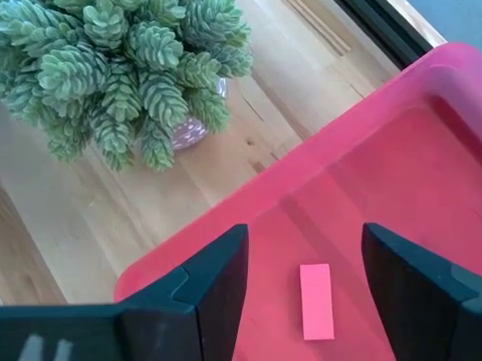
Q: Give your best guess for how wide the pink eraser is. (Unit: inches)
A: 0.8 in.
